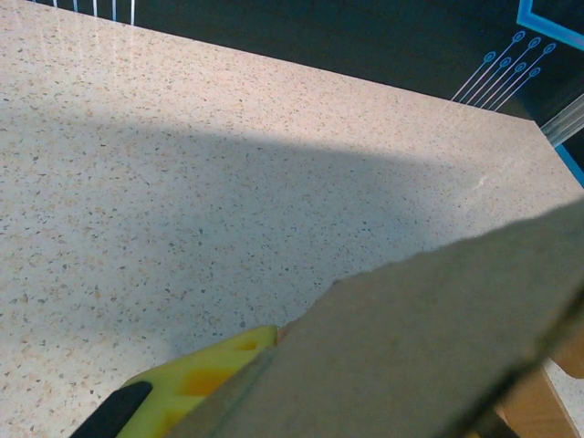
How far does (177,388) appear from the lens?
2.45 inches

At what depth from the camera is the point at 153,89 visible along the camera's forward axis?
0.358 meters

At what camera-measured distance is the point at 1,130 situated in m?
0.275

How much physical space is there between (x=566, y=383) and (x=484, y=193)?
0.792 feet

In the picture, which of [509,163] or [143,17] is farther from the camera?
[509,163]

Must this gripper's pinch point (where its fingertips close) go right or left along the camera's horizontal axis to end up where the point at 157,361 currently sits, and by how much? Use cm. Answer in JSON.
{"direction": "left", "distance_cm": 9.0}

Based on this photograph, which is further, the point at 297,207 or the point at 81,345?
the point at 297,207

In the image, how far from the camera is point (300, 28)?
0.441 m

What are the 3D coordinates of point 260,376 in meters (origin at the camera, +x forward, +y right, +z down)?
(0.066, -0.006, 0.029)

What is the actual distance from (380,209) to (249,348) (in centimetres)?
33.2

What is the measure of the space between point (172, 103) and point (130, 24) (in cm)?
12.4

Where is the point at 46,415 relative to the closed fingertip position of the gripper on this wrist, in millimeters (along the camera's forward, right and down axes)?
(104, -139, 76)

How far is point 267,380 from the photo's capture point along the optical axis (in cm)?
6.5

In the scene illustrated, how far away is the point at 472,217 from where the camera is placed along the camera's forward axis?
45.0 cm

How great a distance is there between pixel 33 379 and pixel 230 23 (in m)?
0.396

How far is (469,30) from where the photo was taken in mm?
495

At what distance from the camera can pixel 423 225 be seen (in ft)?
1.331

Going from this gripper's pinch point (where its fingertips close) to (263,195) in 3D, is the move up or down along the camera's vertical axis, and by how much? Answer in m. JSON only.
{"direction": "up", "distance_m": 0.056}

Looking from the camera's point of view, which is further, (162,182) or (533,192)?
(533,192)

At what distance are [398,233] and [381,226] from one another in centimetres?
2.0

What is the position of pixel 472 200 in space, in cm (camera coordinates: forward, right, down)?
(47.1, 24.0, -2.4)

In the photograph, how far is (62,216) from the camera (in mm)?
258

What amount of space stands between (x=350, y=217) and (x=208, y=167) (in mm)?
151

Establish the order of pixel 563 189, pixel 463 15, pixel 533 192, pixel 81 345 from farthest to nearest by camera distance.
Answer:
pixel 563 189
pixel 533 192
pixel 463 15
pixel 81 345

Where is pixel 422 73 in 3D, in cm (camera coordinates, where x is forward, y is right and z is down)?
(54.3, 20.0, -22.3)

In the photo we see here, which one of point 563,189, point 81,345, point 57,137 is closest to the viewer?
point 81,345

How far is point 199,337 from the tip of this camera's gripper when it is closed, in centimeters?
17.8
